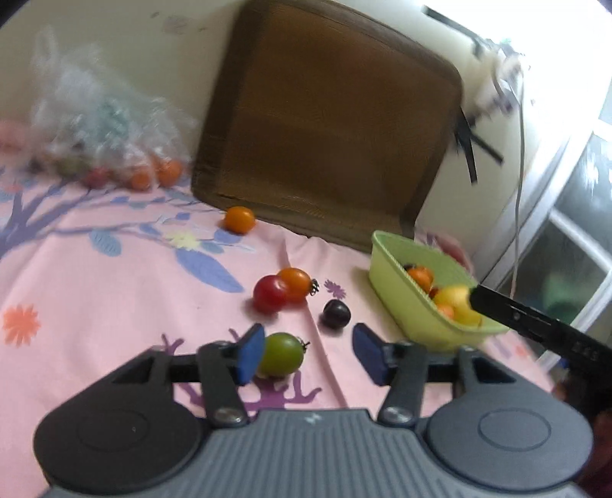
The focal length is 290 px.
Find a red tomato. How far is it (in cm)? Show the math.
Location: (271, 293)
Edge pixels: (270, 275), (270, 313)
Apparent size = 313 - 275 = 38 px
Real size ≈ 2.9 cm
Distance from the camera = focal length · real size / apparent size = 290 · 2.9 / 38 = 22.1 cm
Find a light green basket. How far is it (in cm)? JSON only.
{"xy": [411, 307], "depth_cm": 25.8}
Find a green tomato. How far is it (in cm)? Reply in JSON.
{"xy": [283, 353], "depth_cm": 15.9}
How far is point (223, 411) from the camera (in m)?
0.061
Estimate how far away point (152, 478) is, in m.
0.036
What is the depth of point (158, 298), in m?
0.178
